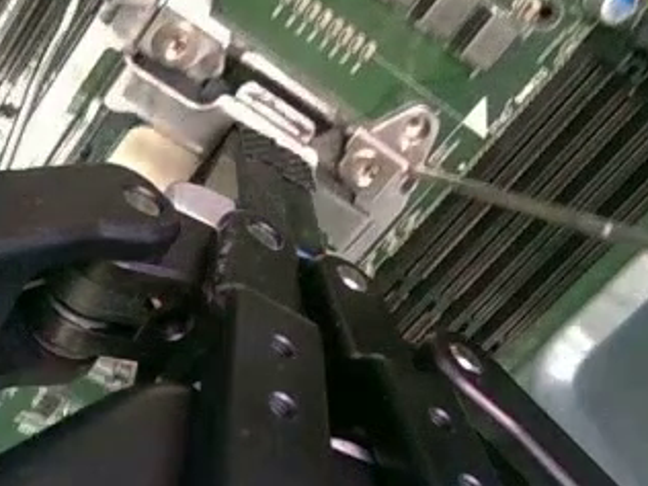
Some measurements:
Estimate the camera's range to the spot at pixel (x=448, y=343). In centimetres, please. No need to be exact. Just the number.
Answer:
13
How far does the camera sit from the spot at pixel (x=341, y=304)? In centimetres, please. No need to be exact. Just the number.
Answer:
12
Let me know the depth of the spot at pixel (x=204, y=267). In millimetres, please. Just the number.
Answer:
120
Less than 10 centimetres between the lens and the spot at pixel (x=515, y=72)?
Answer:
no
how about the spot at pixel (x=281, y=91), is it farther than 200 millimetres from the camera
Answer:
no
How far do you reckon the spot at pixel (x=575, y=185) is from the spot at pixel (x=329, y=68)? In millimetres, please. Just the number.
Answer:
61
